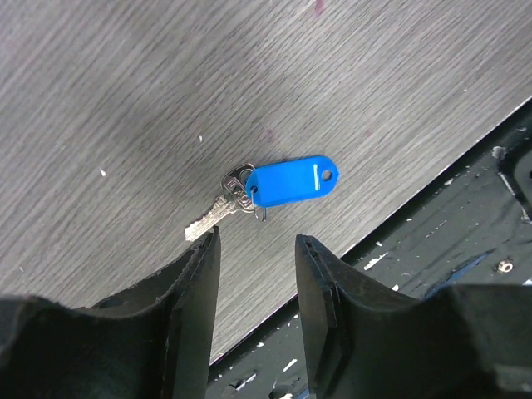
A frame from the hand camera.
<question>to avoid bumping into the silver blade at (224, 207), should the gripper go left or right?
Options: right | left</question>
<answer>right</answer>
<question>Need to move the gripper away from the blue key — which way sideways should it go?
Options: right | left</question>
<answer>left</answer>
